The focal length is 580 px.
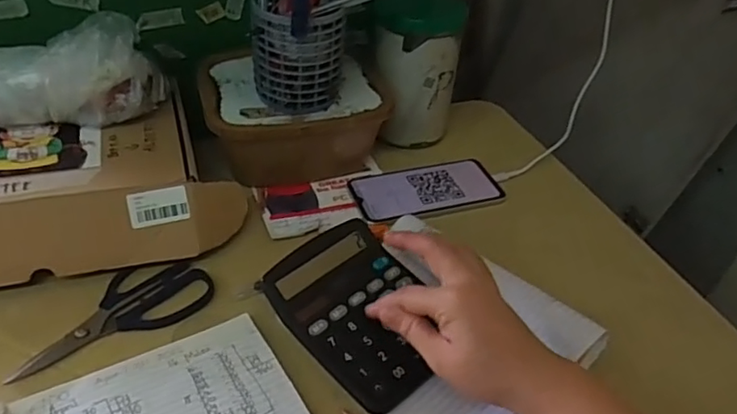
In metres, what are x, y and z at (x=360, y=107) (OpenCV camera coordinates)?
(-0.008, -0.102, 0.595)

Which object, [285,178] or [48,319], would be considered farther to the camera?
[285,178]

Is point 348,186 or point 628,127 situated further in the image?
point 628,127

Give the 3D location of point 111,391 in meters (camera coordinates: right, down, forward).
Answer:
(-0.186, 0.133, 0.418)

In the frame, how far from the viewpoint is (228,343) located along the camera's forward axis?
46.3 cm

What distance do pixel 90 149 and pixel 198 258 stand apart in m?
0.147

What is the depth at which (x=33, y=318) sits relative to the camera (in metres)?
0.471

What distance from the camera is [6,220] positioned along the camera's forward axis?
47.5 centimetres

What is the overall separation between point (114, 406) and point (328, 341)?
160 mm

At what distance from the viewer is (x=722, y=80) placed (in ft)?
2.954

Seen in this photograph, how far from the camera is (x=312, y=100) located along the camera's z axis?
0.575m

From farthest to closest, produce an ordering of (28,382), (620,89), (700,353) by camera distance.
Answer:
(620,89) > (700,353) > (28,382)

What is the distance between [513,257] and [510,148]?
171 millimetres

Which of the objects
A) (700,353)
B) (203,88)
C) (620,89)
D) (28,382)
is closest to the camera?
(28,382)

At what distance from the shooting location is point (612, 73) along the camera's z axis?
1.044 metres

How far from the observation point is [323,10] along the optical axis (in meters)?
0.539

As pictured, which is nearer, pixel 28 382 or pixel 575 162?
pixel 28 382

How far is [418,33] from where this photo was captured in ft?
1.997

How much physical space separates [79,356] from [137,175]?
0.162 metres

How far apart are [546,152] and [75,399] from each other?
1.782 ft

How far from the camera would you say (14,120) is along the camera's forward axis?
1.755ft

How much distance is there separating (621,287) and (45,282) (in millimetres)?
510

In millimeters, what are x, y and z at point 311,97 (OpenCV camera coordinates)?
(-57, -109, 573)
